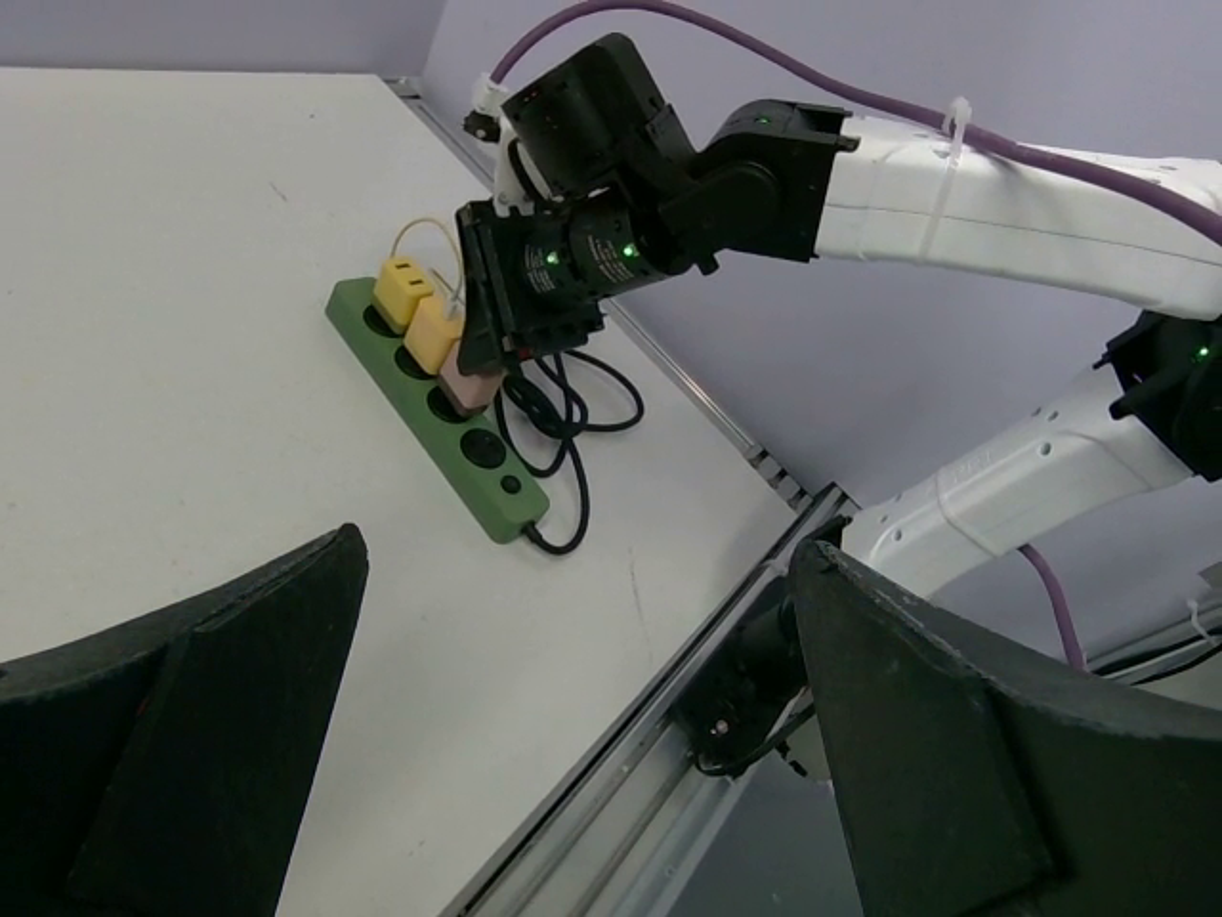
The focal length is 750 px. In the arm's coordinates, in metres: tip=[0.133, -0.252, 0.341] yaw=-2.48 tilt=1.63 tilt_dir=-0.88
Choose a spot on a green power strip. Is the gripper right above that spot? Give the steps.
Green power strip: pixel (468, 449)
Spot straight below the gripper: (255, 905)
Offset right in the image ~ 0.051 m
Offset up in the image ~ 0.301 m
Image right, in the arm's axes = (cos(yaw), sin(yaw)) = (cos(-2.48), sin(-2.48)) = (-0.789, -0.614)
Image up, in the arm's axes = (-sin(yaw), cos(yaw)) = (0.614, -0.789)
Move = offset right * image right + offset up * image up = 0.051 * (-0.789, -0.614) + 0.301 * (0.614, -0.789) = (0.145, -0.269) m
Target = tip + move = (0.133, -0.252) + (0.145, -0.269) = (0.278, -0.521) m
Length of the move = sqrt(0.145**2 + (-0.269)**2) = 0.306 m
Lined up (within 0.02 m)? 0.306 >= 0.02, so no
